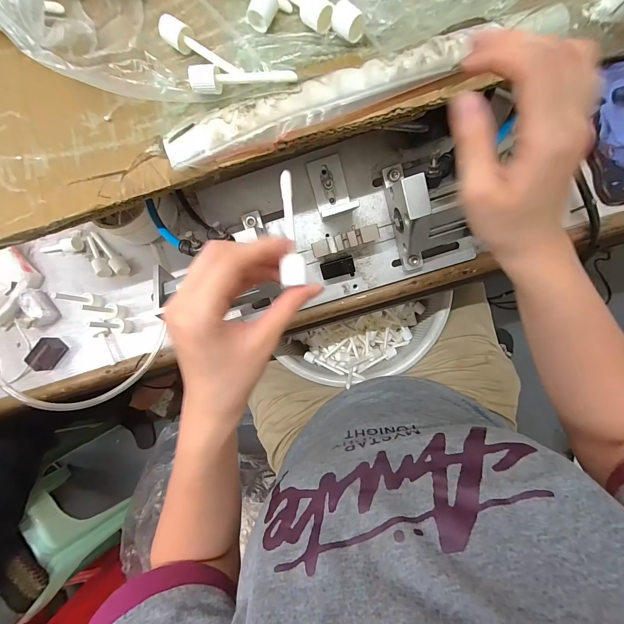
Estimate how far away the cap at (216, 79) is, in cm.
23.1
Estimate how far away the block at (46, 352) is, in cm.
39.2
